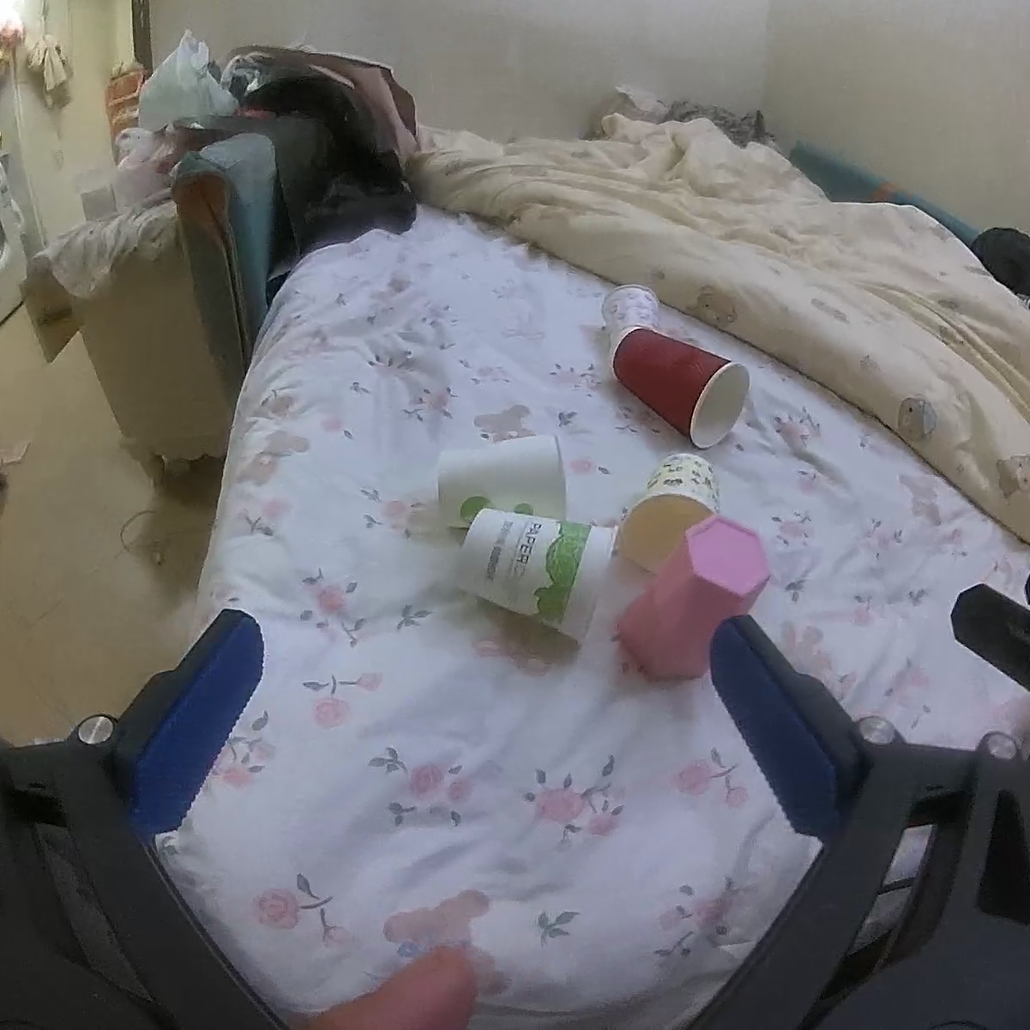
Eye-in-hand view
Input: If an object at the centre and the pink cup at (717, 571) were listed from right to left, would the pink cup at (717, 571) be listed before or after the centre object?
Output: Before
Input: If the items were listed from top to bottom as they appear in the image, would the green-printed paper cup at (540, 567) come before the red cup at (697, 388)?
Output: No
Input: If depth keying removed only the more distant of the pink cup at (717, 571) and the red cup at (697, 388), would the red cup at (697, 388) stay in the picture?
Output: No
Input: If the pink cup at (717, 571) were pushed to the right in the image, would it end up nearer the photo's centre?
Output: No
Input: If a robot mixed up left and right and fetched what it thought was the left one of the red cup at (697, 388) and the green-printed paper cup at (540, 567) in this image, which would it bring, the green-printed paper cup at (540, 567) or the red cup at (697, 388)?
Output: The red cup
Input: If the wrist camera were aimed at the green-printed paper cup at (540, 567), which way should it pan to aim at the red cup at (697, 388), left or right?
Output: Right
